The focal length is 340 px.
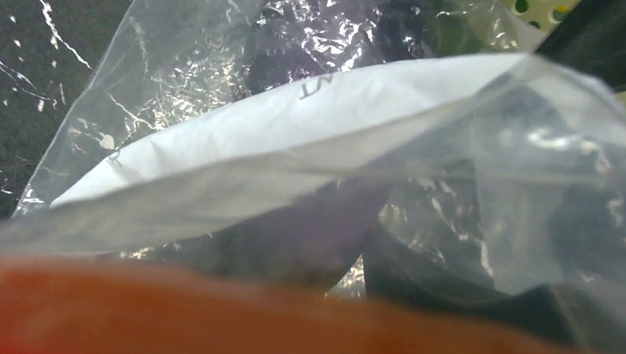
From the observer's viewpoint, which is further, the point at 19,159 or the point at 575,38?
the point at 19,159

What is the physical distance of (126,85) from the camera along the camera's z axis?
155 mm

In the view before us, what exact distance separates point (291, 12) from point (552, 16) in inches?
5.73

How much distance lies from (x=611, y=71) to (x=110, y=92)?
18.1 centimetres

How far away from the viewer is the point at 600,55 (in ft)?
0.270

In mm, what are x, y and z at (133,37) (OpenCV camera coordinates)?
(-84, -66, 159)

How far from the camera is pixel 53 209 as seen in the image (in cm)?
13.7

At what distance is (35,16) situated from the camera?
0.480 feet

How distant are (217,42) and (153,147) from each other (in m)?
0.066

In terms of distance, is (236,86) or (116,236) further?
(236,86)

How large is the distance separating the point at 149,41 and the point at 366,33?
114 millimetres

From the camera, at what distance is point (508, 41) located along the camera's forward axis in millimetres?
204

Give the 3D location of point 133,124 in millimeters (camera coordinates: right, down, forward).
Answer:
(-82, -24, 154)

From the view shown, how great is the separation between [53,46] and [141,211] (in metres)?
0.082

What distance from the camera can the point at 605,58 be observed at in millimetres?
83

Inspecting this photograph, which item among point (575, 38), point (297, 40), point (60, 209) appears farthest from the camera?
point (297, 40)

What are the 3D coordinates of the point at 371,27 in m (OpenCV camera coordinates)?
(0.034, -0.085, 0.195)

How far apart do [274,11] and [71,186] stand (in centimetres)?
13.2

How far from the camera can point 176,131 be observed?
0.487ft

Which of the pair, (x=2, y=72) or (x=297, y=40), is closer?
(x=2, y=72)

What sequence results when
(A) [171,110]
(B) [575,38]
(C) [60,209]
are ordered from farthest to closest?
1. (A) [171,110]
2. (C) [60,209]
3. (B) [575,38]

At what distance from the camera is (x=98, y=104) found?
0.150 metres

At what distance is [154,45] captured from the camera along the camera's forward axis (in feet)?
0.531
